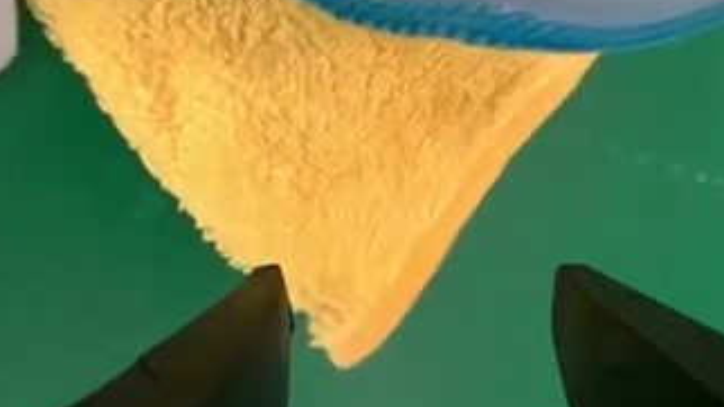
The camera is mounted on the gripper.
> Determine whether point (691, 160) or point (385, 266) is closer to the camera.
point (385, 266)
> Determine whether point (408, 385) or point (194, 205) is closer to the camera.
point (194, 205)
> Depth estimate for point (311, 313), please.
around 13.9 cm
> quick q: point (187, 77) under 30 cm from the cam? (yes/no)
yes
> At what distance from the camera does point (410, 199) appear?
around 14.0 cm
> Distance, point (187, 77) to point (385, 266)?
around 5.1 cm
